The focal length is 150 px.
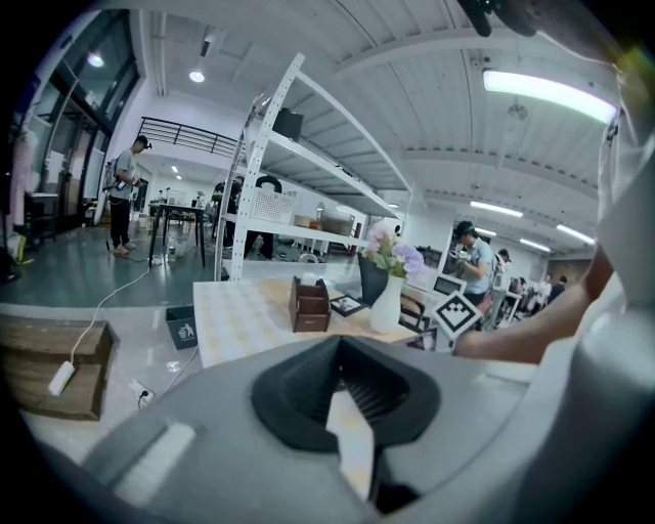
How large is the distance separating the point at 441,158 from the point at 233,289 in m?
3.195

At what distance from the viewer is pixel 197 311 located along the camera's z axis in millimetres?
347

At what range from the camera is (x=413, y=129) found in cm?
179.6

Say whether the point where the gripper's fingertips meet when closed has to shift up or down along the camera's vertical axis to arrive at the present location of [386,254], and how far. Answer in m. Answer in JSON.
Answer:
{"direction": "up", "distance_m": 0.070}

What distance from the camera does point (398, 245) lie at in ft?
1.473

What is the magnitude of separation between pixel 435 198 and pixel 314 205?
335.8cm

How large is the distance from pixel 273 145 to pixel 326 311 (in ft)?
2.586

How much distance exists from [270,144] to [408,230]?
4.876m

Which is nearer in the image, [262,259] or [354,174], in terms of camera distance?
[354,174]

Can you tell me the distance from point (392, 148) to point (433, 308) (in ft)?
9.822

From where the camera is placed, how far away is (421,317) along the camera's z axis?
1201 millimetres

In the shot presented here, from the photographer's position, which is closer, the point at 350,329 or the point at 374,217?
the point at 350,329

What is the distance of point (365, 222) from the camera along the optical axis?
2.422 m

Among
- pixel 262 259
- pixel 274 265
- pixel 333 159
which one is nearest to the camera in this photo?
pixel 274 265

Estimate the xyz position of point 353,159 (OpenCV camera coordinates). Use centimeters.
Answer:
(19.8, -106.0, 145.4)

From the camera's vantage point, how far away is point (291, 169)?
103.0cm

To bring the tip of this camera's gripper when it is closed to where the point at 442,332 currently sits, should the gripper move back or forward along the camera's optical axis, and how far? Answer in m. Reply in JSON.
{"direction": "forward", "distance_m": 0.105}

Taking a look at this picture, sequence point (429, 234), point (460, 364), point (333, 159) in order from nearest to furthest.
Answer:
1. point (460, 364)
2. point (333, 159)
3. point (429, 234)

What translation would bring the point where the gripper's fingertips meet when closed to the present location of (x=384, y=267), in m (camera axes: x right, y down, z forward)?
(0.155, -0.027, 0.384)

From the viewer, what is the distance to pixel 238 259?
63.8 cm

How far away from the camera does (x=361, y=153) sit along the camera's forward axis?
1.279 metres

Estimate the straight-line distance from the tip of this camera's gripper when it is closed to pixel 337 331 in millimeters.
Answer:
386

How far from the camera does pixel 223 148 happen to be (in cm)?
376.7

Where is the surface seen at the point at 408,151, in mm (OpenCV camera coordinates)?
(1367, -1993, 2355)

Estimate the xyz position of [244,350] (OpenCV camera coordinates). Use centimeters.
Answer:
(-20.6, 20.7, 29.2)

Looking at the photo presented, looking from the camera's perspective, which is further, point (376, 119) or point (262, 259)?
point (262, 259)

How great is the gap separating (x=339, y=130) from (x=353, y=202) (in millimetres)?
755
